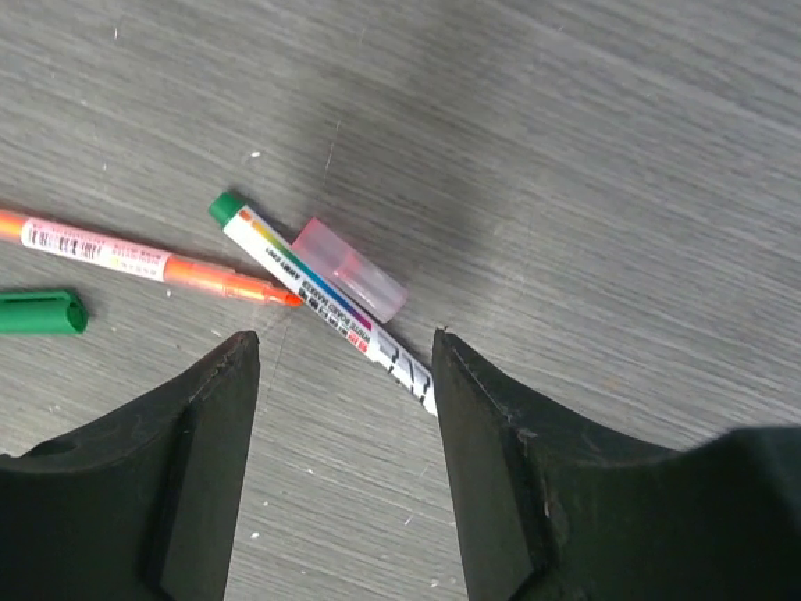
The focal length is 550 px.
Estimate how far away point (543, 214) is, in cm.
16.7
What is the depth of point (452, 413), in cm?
11.8
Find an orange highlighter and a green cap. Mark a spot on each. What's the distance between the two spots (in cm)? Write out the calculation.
Orange highlighter: at (107, 252), depth: about 17.5 cm
Green cap: at (45, 312), depth: about 18.5 cm
Offset in the image plane: about 3.3 cm
Depth offset = 18.5 - 17.5 = 1.0 cm
Straight-line distance = sqrt(offset in the image plane^2 + depth offset^2) = sqrt(3.3^2 + 1.0^2) = 3.4 cm
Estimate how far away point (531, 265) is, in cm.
17.3
